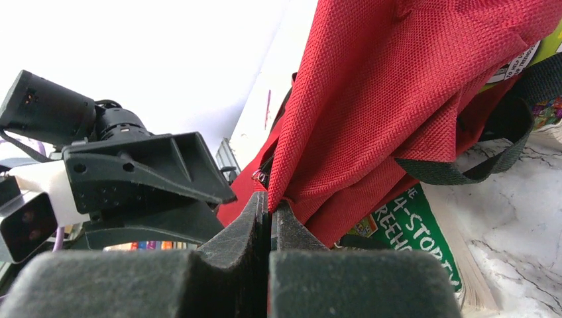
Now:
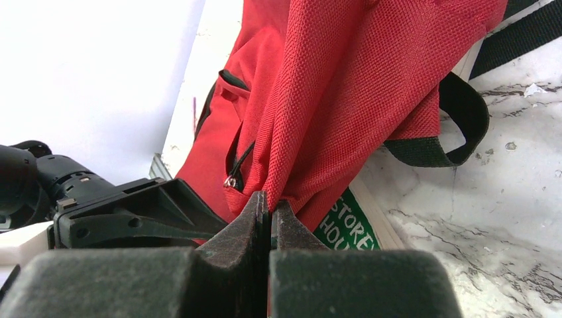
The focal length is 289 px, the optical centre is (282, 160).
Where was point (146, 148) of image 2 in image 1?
[216, 131]
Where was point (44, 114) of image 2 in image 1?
[139, 90]
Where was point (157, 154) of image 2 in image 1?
[225, 139]
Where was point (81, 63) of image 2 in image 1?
[174, 48]
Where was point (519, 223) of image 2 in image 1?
out of view
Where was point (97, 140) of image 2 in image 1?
[177, 118]
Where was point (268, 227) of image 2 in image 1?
on the gripper
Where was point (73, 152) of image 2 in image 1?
[156, 126]
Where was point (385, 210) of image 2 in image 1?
[467, 239]
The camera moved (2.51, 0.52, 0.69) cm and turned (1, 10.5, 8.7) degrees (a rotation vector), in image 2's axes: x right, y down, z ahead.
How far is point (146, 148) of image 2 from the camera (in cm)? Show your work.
Same point in image 1: (216, 131)
Lens distortion: small
Corrected for the turn = (216, 131) rotated by (-1, -10.5, -8.7) degrees = (154, 150)
Disparity in x = 154 - 146 = 8 px, too small to triangulate
Depth by eye ≈ 81.9 cm
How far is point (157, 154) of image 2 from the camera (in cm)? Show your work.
Same point in image 1: (225, 139)
Lens distortion: small
Corrected for the turn = (225, 139) rotated by (-1, -10.5, -8.7) degrees = (165, 157)
Disparity in x = 165 - 157 = 8 px, too small to triangulate
Depth by eye ≈ 82.5 cm
